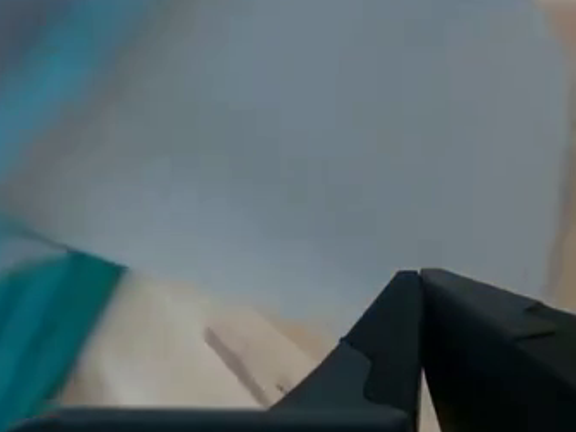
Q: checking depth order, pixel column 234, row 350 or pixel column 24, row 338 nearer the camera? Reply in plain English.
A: Pixel column 234, row 350 is closest.
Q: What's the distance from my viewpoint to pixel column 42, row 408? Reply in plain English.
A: The depth is 58.4 cm.
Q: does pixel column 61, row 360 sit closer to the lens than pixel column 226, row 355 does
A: No
